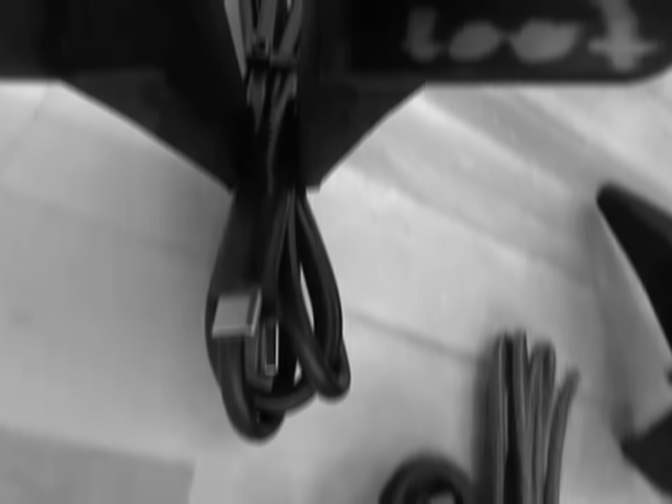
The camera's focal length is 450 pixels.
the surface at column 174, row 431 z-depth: 8.9 cm
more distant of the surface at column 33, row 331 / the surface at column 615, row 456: the surface at column 615, row 456
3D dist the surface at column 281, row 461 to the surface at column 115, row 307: 4.9 cm
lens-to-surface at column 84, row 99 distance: 10.0 cm
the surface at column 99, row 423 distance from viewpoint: 8.3 cm
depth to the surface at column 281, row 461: 9.9 cm
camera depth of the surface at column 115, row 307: 9.1 cm
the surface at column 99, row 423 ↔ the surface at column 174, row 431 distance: 1.4 cm
